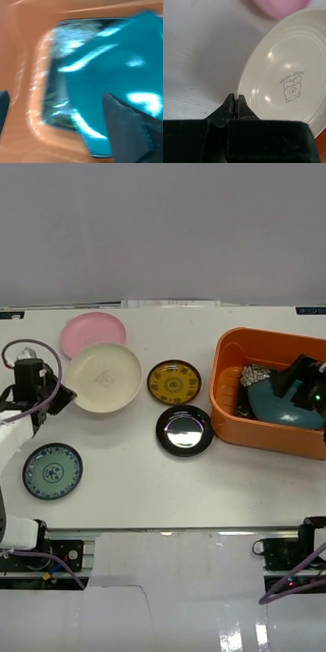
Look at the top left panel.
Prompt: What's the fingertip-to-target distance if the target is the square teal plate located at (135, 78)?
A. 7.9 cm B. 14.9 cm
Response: B

